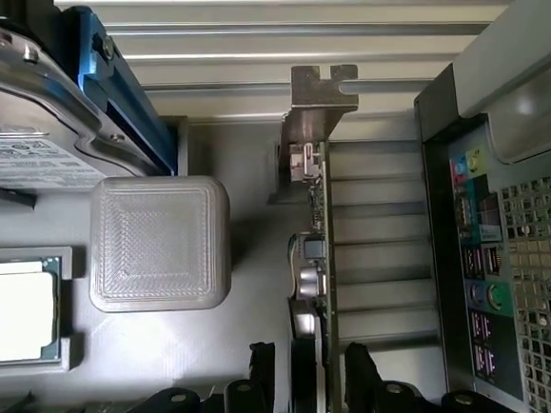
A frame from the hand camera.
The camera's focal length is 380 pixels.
Prompt: the depth at the square grey textured block seen at (161, 245)? Roughly is fine.
Response: 8 centimeters

Prompt: the depth at the blue carrier seen at (120, 86)? Roughly is fine.
Response: 11 centimeters

Prompt: the depth at the gpu seen at (320, 259)? Roughly is fine.
Response: 14 centimeters

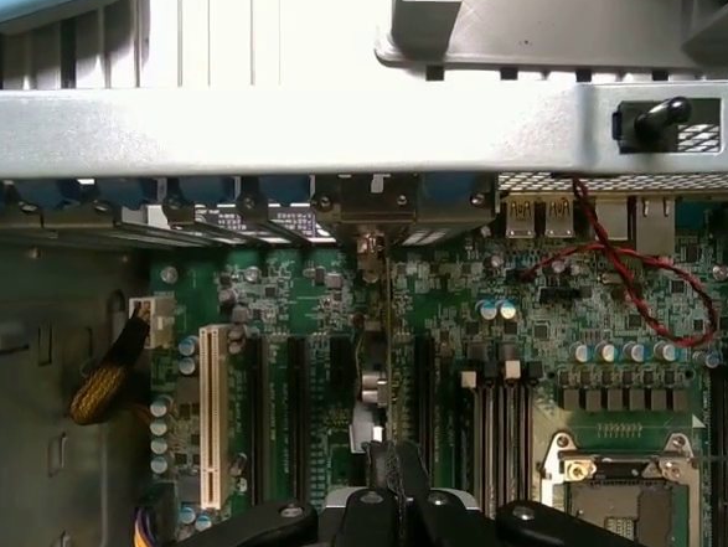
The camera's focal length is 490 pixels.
Prompt: the depth at the gpu seen at (375, 344)? Roughly is fine.
Response: 18 centimeters

Prompt: the depth at point (279, 150)? Roughly is fine.
Response: 9 centimeters

Prompt: the depth at point (484, 189)? Roughly is fine.
Response: 13 centimeters

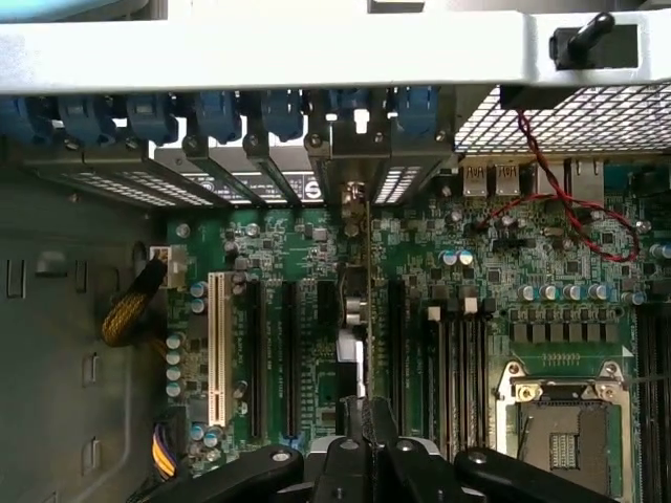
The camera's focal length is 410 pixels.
Prompt: the depth at the gpu seen at (358, 314)? Roughly is fine.
Response: 19 centimeters

Prompt: the depth at the motherboard seen at (544, 303)? Roughly is fine.
Response: 24 centimeters

Prompt: the depth at point (215, 481)? Roughly is fine.
Response: 9 centimeters

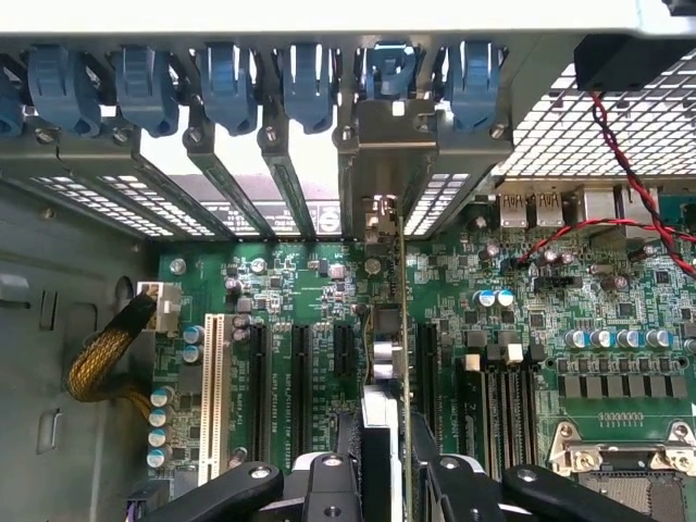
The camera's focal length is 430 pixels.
Prompt: the depth at the green motherboard seen at (284, 283)? Roughly is fine.
Response: 22 centimeters

Prompt: the depth at point (236, 427)? Roughly is fine.
Response: 21 centimeters

Prompt: the depth at the blue clips seen at (219, 76)? Roughly is fine.
Response: 10 centimeters

